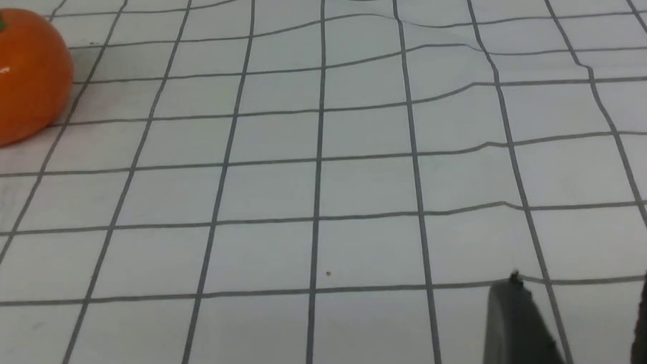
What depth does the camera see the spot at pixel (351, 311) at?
approx. 10.2 inches
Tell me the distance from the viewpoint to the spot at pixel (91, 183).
approx. 13.0 inches
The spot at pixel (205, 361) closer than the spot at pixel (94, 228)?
yes
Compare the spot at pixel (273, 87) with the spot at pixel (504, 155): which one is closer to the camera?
the spot at pixel (504, 155)
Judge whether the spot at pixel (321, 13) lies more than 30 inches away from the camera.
no
